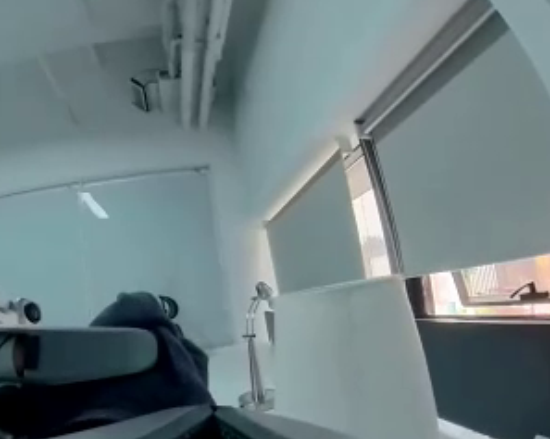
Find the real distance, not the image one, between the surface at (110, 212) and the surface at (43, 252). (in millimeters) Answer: 776
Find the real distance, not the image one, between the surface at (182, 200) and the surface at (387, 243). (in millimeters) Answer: 2026
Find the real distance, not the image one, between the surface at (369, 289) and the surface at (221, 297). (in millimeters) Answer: 2439
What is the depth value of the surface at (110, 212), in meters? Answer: 2.389
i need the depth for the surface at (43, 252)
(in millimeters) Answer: 2090
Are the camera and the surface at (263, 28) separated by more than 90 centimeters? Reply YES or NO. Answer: YES
